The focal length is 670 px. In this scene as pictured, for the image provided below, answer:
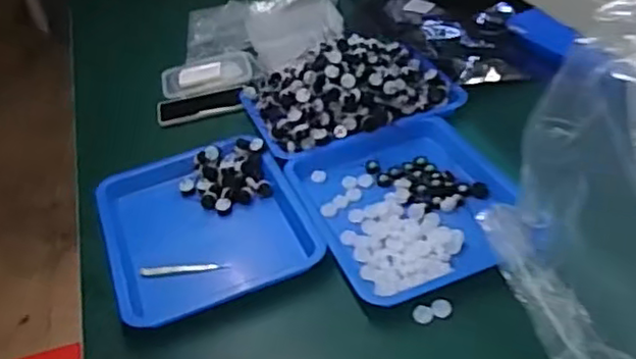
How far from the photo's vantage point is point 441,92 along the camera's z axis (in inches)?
40.70

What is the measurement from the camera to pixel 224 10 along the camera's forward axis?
1298 millimetres

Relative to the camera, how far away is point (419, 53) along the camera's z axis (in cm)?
112.8

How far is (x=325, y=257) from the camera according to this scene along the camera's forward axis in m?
0.799

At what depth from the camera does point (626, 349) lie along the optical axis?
635 millimetres

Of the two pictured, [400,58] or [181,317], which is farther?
[400,58]

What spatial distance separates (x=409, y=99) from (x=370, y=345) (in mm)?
418

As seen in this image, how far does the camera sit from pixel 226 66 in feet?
3.942

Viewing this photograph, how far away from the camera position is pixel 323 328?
0.739 meters

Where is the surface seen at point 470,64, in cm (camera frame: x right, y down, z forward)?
(24.8, -18.7, 108.8)

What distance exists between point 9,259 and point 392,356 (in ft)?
3.917

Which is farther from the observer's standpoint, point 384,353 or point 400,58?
point 400,58

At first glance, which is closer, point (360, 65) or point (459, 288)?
point (459, 288)

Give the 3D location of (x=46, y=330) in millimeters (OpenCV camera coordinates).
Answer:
(-633, 353, 1559)

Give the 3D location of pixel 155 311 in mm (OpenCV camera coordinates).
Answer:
(-186, 151, 766)

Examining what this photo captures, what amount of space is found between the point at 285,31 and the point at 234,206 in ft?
1.138

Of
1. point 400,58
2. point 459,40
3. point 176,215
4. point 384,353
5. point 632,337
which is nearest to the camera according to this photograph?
point 632,337

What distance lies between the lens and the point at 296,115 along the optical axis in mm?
975

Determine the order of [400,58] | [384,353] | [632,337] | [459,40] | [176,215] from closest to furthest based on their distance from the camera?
[632,337] → [384,353] → [176,215] → [400,58] → [459,40]

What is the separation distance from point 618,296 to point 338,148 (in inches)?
17.48

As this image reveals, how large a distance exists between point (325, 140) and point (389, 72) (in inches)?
5.77

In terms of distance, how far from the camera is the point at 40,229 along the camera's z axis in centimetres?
165.1

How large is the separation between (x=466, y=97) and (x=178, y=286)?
0.521 meters
